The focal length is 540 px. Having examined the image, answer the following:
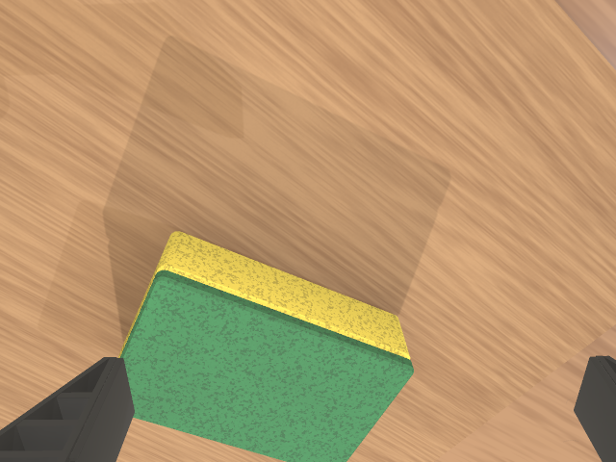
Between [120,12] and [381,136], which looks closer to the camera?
[120,12]

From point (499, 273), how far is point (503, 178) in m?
0.04

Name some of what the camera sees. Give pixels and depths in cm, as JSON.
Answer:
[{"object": "sponge", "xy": [260, 356], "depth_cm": 19.9}]

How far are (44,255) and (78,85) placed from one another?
71 mm

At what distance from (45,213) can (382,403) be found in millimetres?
148

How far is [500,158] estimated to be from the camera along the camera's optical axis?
7.96 inches

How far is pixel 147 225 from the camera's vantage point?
0.21 metres

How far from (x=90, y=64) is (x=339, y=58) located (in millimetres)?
82

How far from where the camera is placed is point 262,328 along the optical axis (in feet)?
0.63

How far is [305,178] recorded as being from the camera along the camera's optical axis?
0.20 m

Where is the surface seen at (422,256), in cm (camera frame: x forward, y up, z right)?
(22.2, -1.0, 4.7)

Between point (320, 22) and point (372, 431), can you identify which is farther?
point (372, 431)

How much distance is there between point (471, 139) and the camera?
7.80 inches

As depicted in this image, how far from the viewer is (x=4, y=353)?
0.776 ft

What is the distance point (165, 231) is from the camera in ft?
0.69

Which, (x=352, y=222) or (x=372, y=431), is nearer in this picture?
(x=352, y=222)

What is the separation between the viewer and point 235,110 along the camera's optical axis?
19.0cm

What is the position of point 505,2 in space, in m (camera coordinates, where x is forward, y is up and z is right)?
(0.176, 0.074, 0.064)
